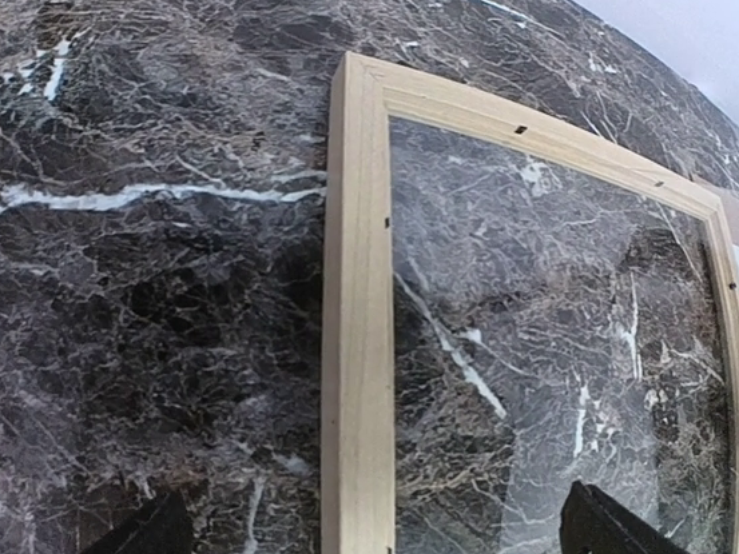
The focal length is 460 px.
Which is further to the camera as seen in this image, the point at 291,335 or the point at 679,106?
the point at 679,106

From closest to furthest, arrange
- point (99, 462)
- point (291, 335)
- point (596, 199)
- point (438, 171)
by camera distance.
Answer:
1. point (99, 462)
2. point (291, 335)
3. point (438, 171)
4. point (596, 199)

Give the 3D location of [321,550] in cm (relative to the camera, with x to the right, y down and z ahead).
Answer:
(-1.9, 10.7, 15.6)

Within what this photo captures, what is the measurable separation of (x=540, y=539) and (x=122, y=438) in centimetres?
19.5

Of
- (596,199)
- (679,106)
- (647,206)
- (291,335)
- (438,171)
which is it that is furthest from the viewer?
(679,106)

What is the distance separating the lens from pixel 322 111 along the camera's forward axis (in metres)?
0.21

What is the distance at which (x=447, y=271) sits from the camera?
213 millimetres

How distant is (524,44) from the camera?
29.9 cm

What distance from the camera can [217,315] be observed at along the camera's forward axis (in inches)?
6.66

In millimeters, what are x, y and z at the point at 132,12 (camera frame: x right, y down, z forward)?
(-124, -140, 191)

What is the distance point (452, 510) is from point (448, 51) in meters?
0.26

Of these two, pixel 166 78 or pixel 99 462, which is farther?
pixel 166 78

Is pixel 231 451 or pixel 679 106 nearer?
pixel 231 451

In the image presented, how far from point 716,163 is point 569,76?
241mm

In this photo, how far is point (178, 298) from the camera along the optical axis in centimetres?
16.5

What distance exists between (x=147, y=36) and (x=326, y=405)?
0.20 meters

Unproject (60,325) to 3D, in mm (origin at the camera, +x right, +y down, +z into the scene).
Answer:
(-116, 18, 145)

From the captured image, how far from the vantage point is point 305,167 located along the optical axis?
0.20 meters

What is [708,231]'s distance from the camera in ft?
1.01

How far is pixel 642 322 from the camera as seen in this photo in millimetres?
260

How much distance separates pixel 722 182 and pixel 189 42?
50.4cm

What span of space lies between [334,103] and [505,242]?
111 mm

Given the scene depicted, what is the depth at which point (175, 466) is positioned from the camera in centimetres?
14.7
